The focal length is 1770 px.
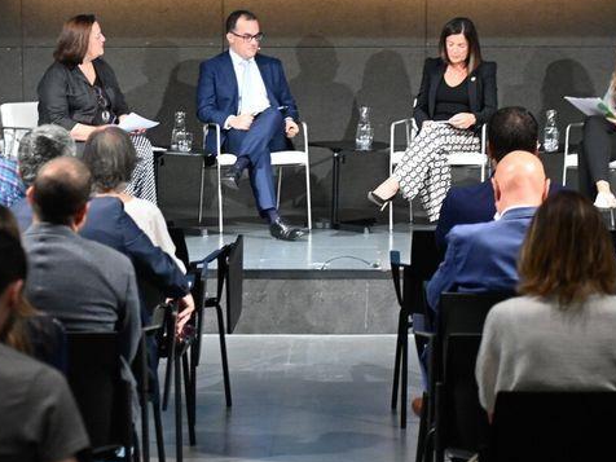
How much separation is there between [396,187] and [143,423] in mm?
4018

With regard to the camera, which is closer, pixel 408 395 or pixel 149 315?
pixel 149 315

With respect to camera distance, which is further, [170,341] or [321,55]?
[321,55]

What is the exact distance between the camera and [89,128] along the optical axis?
8427mm

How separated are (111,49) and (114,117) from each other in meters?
1.16

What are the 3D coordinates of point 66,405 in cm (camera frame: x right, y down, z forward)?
(-41, 30, 301)

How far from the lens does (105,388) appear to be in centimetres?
444

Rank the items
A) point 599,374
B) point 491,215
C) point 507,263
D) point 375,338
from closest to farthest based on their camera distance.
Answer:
point 599,374 → point 507,263 → point 491,215 → point 375,338

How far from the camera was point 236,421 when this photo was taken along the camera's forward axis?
663 centimetres

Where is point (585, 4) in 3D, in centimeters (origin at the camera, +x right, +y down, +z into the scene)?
(154, -126, 984)

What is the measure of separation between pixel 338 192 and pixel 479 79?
1.21m

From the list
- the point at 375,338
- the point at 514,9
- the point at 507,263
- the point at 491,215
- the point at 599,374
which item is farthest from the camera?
the point at 514,9

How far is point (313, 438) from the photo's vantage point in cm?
640

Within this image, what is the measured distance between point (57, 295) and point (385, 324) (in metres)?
3.73

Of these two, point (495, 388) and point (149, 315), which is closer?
point (495, 388)

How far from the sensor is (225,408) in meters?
6.82

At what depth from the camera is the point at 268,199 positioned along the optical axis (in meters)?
9.13

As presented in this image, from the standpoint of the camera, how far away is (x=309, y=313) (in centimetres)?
825

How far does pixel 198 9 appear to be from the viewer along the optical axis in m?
9.92

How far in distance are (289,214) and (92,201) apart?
189 inches

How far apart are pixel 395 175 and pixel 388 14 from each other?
136 centimetres

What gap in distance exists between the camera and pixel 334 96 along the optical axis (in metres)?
9.98

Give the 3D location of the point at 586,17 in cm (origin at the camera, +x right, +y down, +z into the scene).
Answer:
(155, -119, 985)
